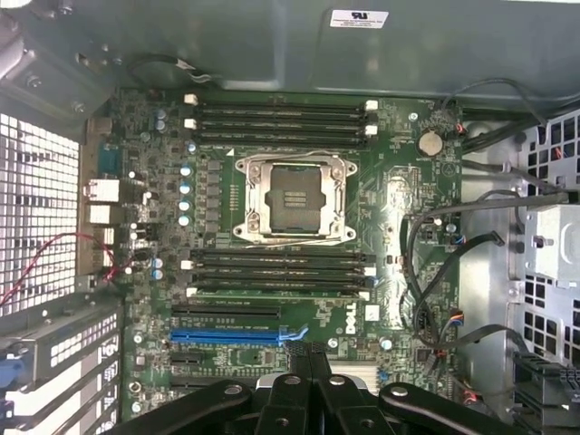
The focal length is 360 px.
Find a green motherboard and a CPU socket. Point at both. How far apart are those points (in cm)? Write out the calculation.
Green motherboard: at (260, 230), depth ≈ 30.0 cm
CPU socket: at (294, 190), depth ≈ 30.3 cm
Offset across the image ≈ 4.4 cm
Depth offset = 30.3 - 30.0 = 0.3 cm
Straight-line distance = √(offset across the image² + depth offset²) = √(4.4² + 0.3²) = 4.4 cm
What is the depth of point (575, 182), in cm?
26.9
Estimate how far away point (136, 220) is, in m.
0.302
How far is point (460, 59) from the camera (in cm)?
23.9
